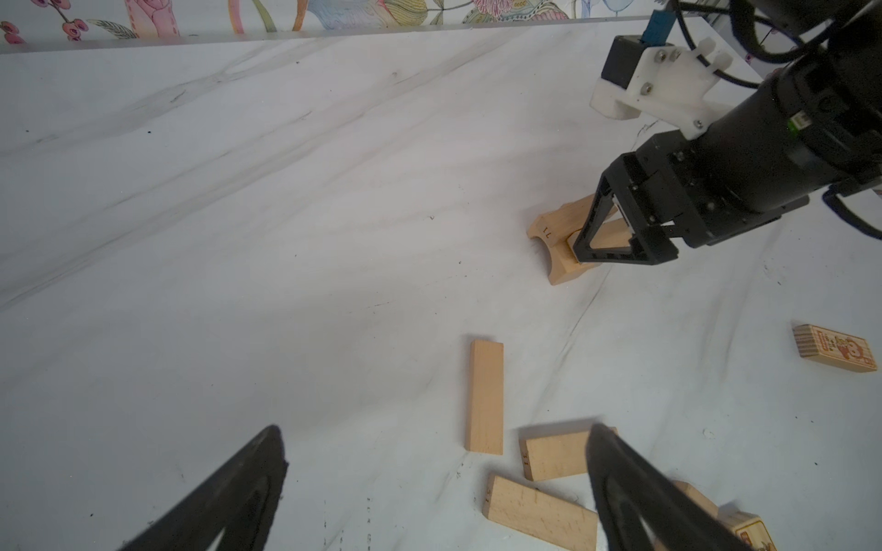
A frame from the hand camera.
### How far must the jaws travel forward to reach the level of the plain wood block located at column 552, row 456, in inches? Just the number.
3.2

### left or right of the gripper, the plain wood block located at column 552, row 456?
right

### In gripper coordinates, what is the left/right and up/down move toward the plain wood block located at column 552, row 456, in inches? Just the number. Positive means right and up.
(3.4, -5.1)

